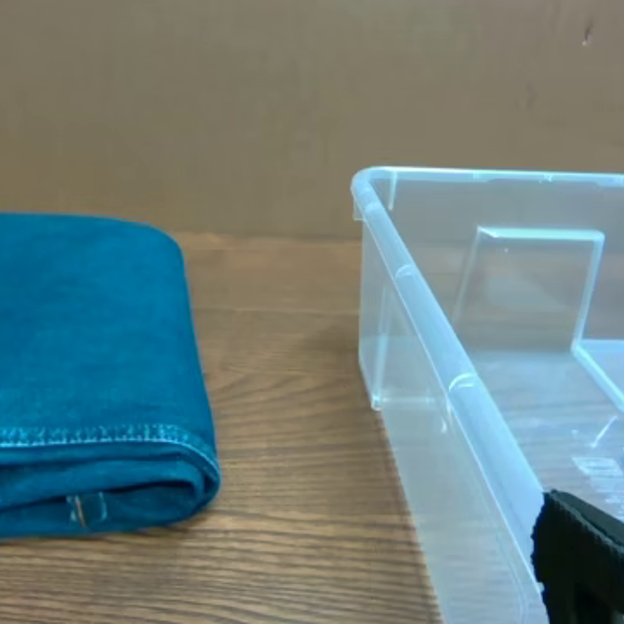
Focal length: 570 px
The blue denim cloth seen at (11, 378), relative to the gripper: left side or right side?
left
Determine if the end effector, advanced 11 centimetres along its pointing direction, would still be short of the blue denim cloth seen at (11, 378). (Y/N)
Y
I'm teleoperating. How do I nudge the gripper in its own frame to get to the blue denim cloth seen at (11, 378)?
left 13.2 centimetres, down 8.8 centimetres, forward 17.8 centimetres
